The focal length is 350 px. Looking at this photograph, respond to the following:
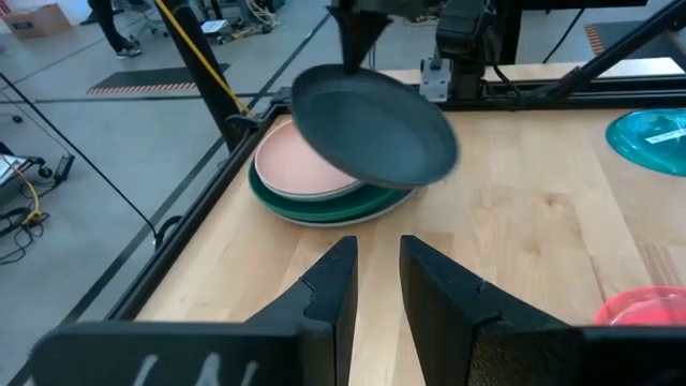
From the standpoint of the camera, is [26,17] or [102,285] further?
[26,17]

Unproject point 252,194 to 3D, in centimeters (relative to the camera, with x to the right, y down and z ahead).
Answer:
(-14.8, -0.3, 54.9)

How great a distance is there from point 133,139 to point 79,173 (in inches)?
17.88

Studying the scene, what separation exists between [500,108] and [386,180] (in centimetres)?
37.9

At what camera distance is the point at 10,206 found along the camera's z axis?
2.298 metres

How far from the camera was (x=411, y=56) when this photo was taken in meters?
3.197

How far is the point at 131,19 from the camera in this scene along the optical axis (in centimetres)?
528.3

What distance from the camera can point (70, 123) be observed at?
324.4 centimetres

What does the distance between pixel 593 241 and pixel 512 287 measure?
116mm

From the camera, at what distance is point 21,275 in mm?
1838

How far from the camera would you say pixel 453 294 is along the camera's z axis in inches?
2.68

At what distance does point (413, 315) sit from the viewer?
91mm

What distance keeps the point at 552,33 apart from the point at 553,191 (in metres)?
3.256

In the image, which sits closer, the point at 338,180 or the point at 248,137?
the point at 338,180

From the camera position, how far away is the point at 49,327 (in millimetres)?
1554

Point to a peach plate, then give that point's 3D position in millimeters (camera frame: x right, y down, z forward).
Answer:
(303, 166), at (-62, -44, 510)

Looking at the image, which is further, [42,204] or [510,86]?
[42,204]

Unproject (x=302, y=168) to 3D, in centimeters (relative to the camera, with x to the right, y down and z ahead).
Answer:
(-6.3, -4.1, 50.8)
